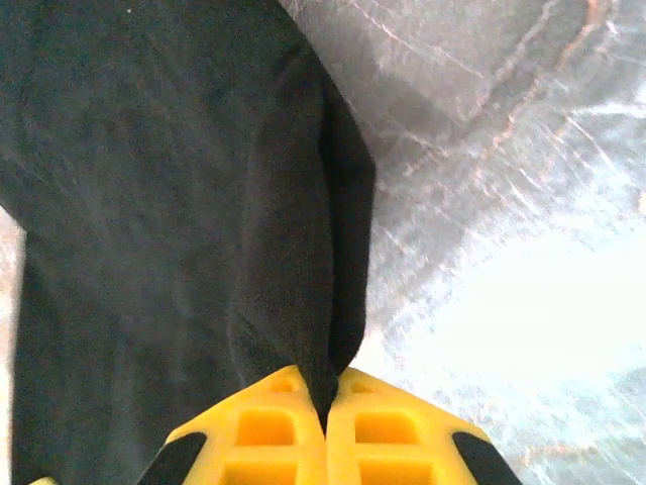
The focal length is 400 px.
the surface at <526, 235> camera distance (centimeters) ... 11.9
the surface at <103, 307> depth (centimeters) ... 25.4
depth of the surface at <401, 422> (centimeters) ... 7.1
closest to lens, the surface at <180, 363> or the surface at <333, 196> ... surface at <333, 196>
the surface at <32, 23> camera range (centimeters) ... 17.7
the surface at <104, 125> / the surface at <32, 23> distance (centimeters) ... 5.1
